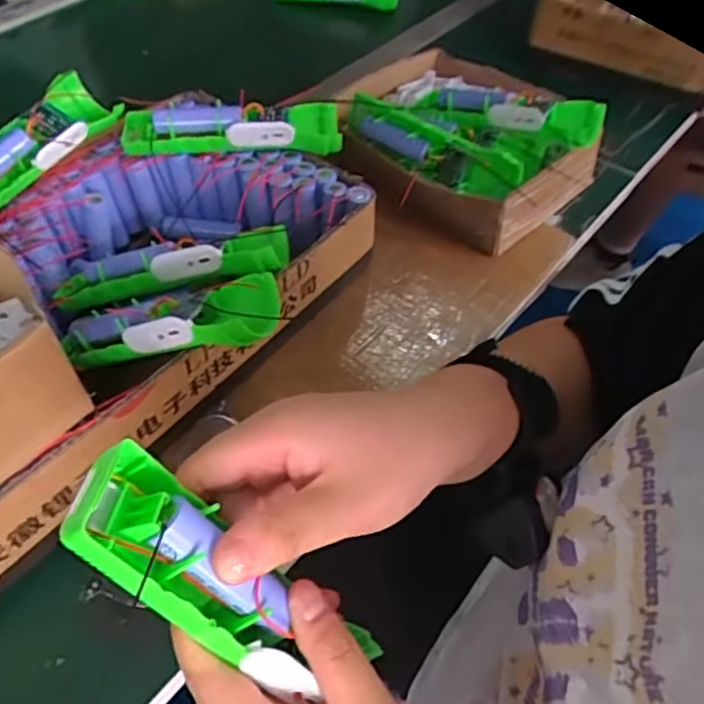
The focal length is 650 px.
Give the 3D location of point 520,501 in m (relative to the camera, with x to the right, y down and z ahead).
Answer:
(0.082, 0.073, 0.315)

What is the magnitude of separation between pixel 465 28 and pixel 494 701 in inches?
28.83

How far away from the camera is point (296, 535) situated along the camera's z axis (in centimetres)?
22.6

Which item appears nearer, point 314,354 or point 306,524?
point 306,524

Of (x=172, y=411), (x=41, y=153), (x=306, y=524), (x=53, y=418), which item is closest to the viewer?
(x=306, y=524)

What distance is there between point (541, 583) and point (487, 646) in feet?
0.385

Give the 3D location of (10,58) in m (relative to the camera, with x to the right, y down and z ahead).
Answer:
(-0.536, -0.461, 1.019)

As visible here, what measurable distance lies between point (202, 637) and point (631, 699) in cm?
15.7

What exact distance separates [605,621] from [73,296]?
38.1 cm

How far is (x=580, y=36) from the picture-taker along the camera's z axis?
0.659 m

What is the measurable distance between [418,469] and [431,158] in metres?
0.338

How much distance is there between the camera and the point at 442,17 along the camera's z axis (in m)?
0.737

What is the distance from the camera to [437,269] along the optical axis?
0.528 metres

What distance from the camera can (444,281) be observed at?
521 millimetres

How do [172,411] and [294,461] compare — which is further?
[172,411]

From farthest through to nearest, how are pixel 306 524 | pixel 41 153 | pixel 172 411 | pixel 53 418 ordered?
pixel 41 153, pixel 172 411, pixel 53 418, pixel 306 524

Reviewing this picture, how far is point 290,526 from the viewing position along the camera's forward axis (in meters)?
0.226

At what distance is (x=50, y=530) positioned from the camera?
1.183 feet

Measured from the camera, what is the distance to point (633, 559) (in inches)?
10.15

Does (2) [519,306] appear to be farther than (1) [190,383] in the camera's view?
Yes

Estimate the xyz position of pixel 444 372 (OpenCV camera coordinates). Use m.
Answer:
(0.045, 0.010, 0.314)

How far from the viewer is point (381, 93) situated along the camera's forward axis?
61.5cm

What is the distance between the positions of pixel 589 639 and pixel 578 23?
0.605m
